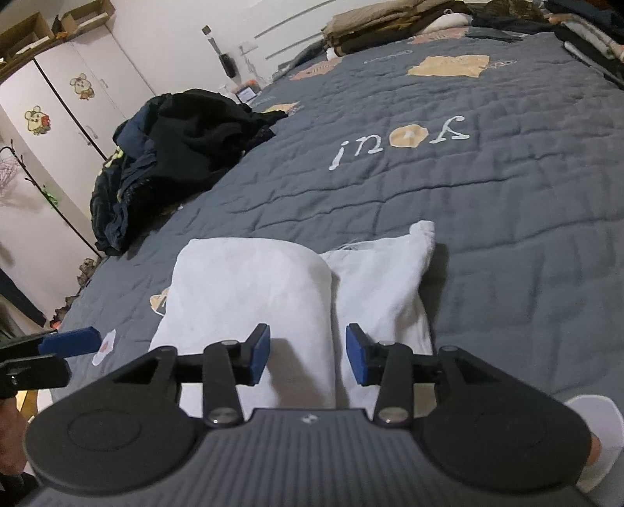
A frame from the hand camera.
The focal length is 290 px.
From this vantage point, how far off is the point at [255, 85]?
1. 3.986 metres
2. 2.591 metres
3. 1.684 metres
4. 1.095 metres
3
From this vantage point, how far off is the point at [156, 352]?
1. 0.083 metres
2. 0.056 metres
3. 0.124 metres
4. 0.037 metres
1
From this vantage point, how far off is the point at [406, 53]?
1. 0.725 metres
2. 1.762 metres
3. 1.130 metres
1
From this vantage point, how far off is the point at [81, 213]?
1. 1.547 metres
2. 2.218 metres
1
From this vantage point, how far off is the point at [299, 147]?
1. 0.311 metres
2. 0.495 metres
2
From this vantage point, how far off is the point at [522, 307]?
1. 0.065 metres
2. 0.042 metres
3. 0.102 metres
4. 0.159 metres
4
